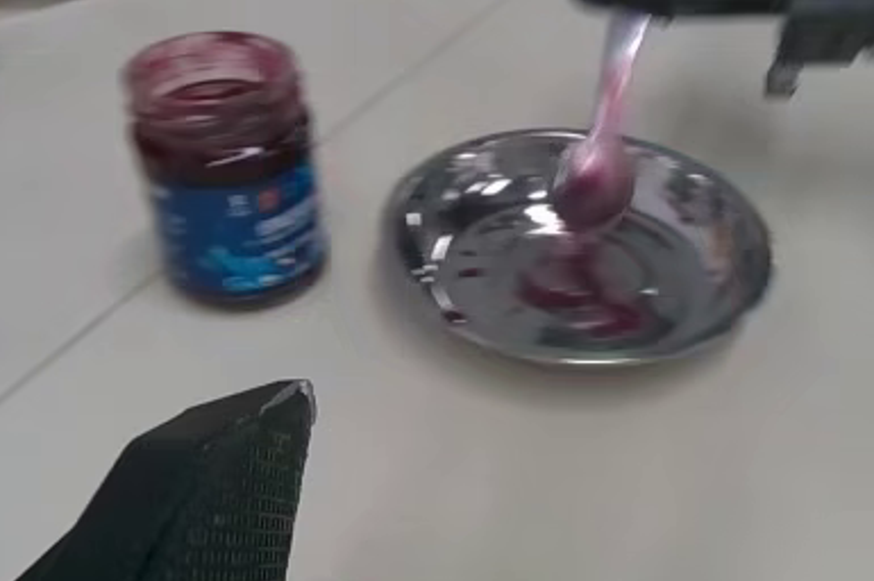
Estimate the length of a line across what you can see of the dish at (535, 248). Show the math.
True size ≈ 13.5 cm
Edges: (391, 248), (770, 248)
Apparent size = 770 - 391 = 379 px
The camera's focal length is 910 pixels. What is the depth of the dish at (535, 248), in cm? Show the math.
Depth = focal length × true size / apparent size = 910 × 13.5 / 379 = 32.4 cm
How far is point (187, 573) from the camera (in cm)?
6.9
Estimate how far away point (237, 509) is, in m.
0.079
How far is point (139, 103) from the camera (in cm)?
27.4
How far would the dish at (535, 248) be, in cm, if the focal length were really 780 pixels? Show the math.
Depth = focal length × true size / apparent size = 780 × 13.5 / 379 = 27.8 cm
